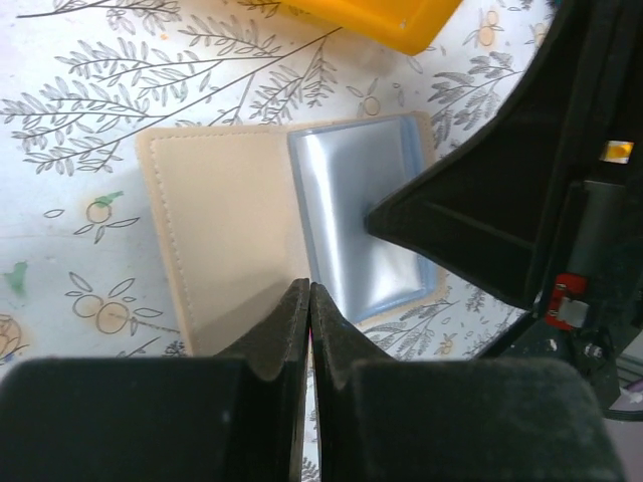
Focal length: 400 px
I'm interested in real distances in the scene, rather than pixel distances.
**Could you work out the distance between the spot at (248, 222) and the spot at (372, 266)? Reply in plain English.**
Estimated: 0.079 metres.

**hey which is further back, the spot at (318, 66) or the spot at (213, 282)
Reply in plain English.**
The spot at (318, 66).

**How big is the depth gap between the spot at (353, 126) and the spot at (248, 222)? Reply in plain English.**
Estimated 0.043 metres.

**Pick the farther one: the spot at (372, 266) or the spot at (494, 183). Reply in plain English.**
The spot at (372, 266), it's more distant.

